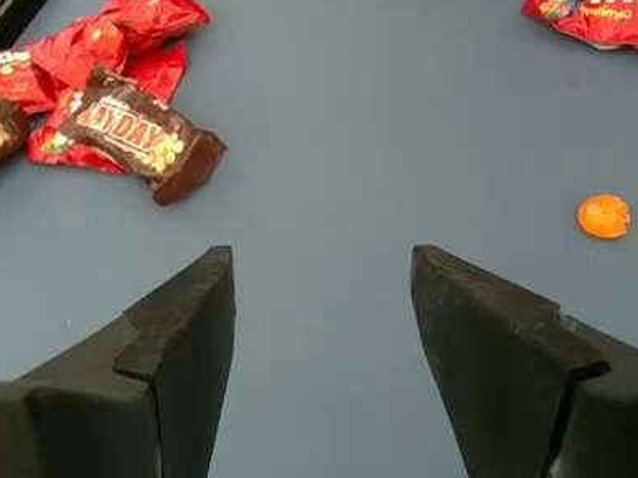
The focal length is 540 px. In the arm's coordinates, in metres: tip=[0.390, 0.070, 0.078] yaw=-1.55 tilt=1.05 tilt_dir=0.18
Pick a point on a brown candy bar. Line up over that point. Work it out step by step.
Brown candy bar: pixel (122, 122)
Going straight down, the gripper lands at: (373, 400)
Offset right in the picture: about -0.099 m
Offset up in the picture: about 0.128 m
Picture right, in the arm's axes = (cos(yaw), sin(yaw)) = (cos(-1.55), sin(-1.55)) = (0.021, -1.000)
Picture up, in the arm's axes = (-sin(yaw), cos(yaw)) = (1.000, 0.021)
Move = offset right * picture right + offset up * picture up = -0.099 * (0.021, -1.000) + 0.128 * (1.000, 0.021) = (0.126, 0.102) m
New position = tip + move = (0.390, 0.070) + (0.126, 0.102) = (0.516, 0.172) m
Distance to move = sqrt(0.126^2 + 0.102^2) = 0.162 m
Lined up before the move (within 0.02 m)? 0.162 >= 0.02, so no
